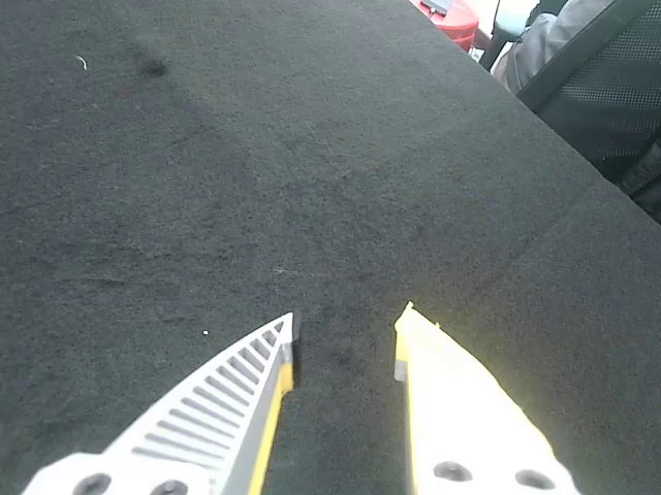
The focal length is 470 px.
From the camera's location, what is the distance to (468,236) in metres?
0.31

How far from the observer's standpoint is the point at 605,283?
330mm

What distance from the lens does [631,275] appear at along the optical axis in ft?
1.13

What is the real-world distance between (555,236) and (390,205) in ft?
0.43

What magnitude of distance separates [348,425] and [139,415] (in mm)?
91

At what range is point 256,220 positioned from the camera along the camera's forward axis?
0.848ft

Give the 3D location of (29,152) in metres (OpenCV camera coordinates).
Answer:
(-0.145, -0.045, 0.234)

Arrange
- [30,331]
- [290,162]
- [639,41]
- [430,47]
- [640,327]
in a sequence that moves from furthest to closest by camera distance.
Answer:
[639,41]
[430,47]
[640,327]
[290,162]
[30,331]

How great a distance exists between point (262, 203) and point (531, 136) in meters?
0.26

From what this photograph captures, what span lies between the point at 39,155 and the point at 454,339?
23.7cm

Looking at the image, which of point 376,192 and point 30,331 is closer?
point 30,331

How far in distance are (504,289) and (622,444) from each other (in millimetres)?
105

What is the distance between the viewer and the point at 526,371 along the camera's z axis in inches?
10.49

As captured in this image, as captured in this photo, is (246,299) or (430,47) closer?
(246,299)

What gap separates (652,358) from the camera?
1.010 feet

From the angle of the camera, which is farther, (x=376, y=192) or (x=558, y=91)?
(x=558, y=91)

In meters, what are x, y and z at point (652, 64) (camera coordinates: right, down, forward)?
(0.372, -0.199, 0.523)

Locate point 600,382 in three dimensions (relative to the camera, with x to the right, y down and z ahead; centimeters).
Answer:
(16.7, 8.4, 28.1)

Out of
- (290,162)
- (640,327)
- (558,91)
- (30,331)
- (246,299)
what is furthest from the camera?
(558,91)

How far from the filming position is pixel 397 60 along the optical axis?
39.0 cm

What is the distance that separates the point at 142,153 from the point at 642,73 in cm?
56.0

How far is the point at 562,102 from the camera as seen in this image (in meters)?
0.60

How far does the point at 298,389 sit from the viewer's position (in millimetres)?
217
